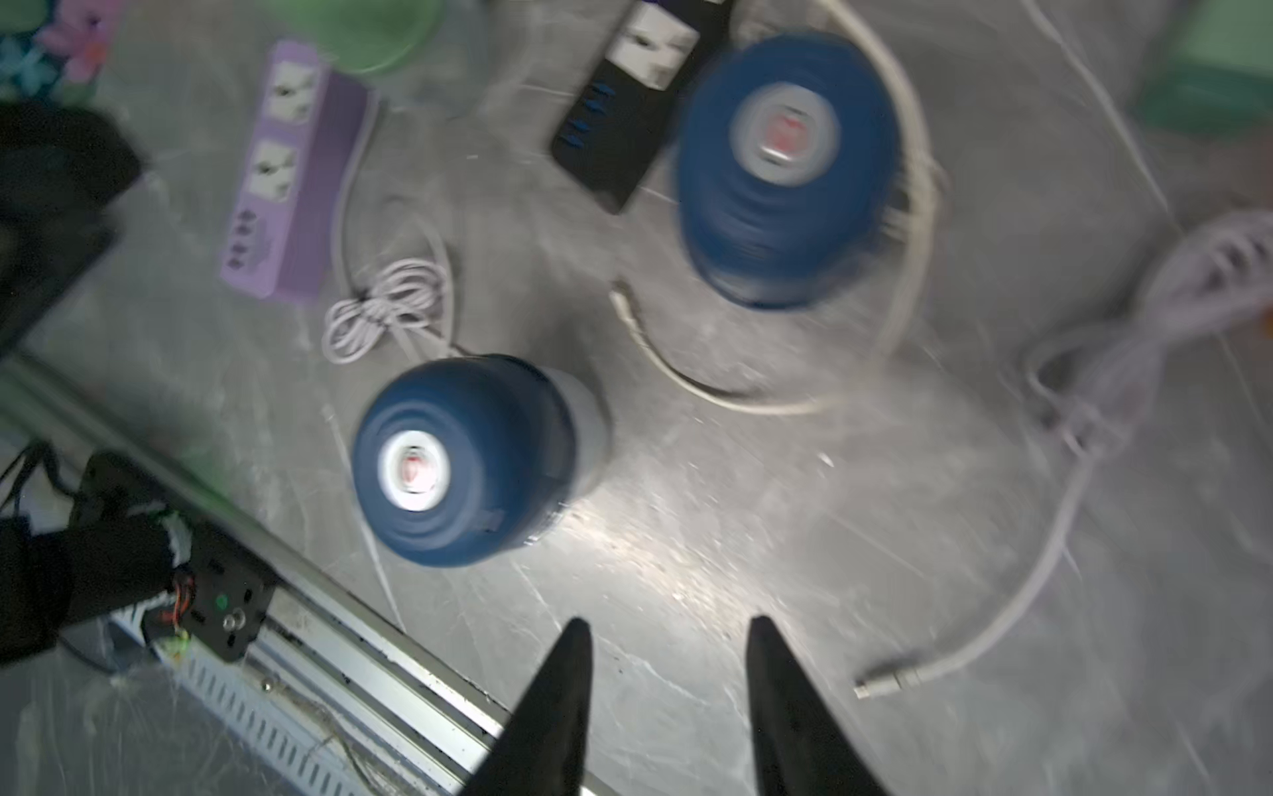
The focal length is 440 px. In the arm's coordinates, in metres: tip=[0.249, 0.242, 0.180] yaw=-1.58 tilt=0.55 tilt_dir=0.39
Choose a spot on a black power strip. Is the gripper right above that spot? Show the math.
Black power strip: pixel (669, 37)
Where the gripper would land: (726, 494)
Gap right in the image ≈ -0.029 m
Gap up in the image ≈ 0.233 m
Image right, in the arm's axes = (cos(yaw), sin(yaw)) = (cos(-1.58), sin(-1.58)) = (-0.009, -1.000)
Image up, in the arm's axes = (-sin(yaw), cos(yaw)) = (1.000, -0.009)
Move = gap right × image right + gap up × image up = -0.029 × (-0.009, -1.000) + 0.233 × (1.000, -0.009) = (0.233, 0.027) m
Goal = tip + move = (0.249, 0.242) + (0.233, 0.027) = (0.482, 0.269) m
Distance to move = √(0.233² + 0.027²) = 0.235 m
Lined up (within 0.02 m)? 0.235 ≥ 0.02, so no
